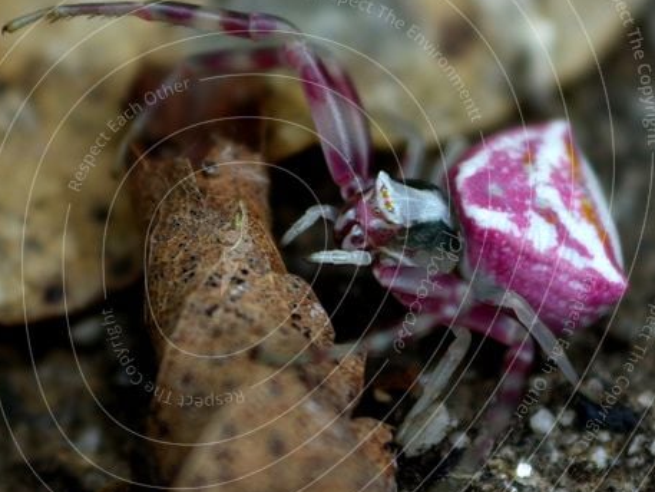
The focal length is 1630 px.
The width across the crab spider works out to 0.008 m.
